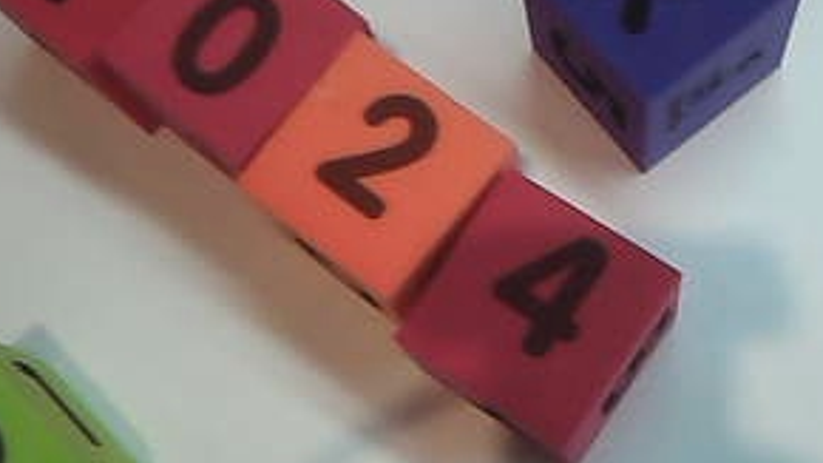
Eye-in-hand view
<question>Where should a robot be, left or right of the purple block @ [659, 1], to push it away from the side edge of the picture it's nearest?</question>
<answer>right</answer>
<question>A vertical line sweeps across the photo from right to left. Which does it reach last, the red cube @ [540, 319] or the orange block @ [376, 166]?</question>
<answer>the orange block</answer>
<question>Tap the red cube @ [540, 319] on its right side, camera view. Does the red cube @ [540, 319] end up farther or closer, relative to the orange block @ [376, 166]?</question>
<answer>closer</answer>
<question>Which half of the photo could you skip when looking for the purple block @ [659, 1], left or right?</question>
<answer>left</answer>
